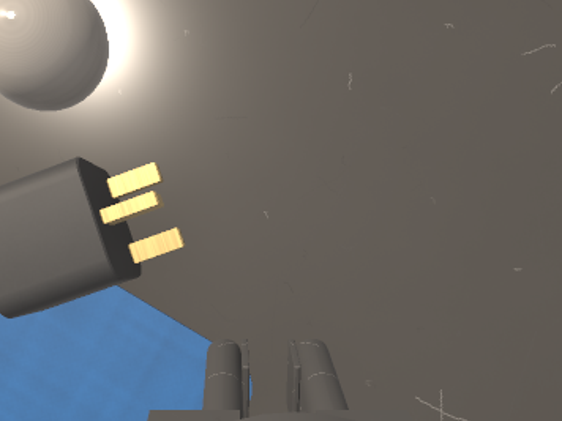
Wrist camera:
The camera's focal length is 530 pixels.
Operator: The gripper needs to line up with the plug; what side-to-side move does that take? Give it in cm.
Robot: Left 5.6 cm.
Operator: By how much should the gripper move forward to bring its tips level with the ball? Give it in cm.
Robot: 2.1 cm.
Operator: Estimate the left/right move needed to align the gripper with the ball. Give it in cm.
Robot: Left 6.2 cm.
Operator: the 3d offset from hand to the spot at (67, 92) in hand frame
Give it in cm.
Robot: Left 5.9 cm, up 7.4 cm and forward 3.0 cm.
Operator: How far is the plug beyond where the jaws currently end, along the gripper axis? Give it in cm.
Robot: 0.5 cm.
